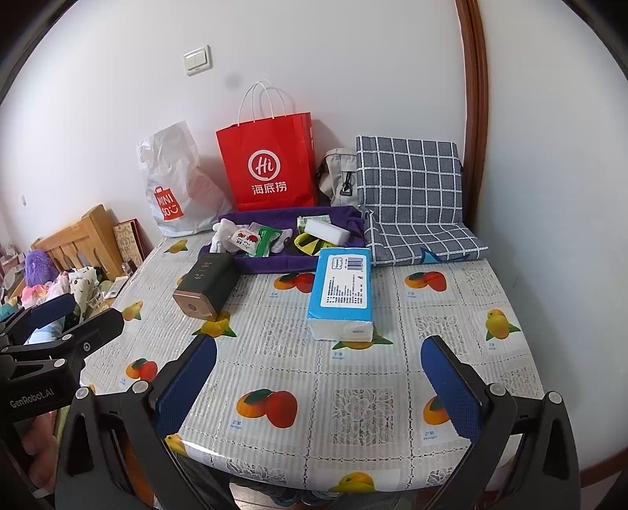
To push the white soft toy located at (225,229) away from the blue tissue pack, should I put my hand on the left or right side of the white soft toy, as seen from the camera? Return JSON.
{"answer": "right"}
Flicking between left and right images of a stereo camera here, which would appear to jump less: the white soft toy or the blue tissue pack? Return JSON.
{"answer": "the white soft toy"}
If a fog effect that thickens with distance were added to this image, which of the white soft toy or the blue tissue pack would look more washed out? Return JSON.
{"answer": "the white soft toy"}
In the camera image, which way should you move to go from the white soft toy toward the blue tissue pack, left or right? Return JSON.
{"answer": "right"}
